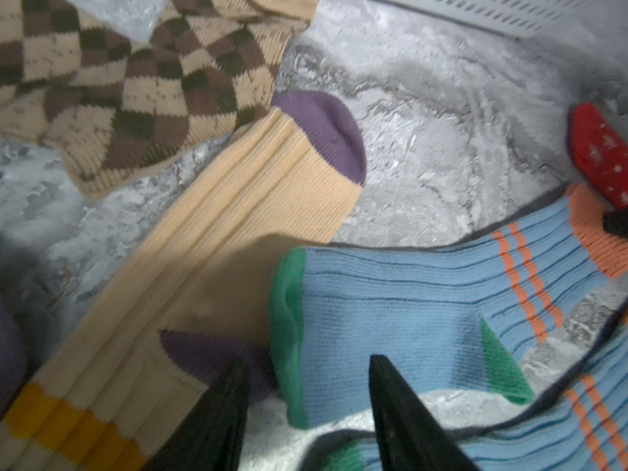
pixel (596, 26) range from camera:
32.8 cm.
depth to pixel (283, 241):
14.1 cm.
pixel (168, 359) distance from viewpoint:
11.4 cm.
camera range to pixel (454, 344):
15.7 cm.
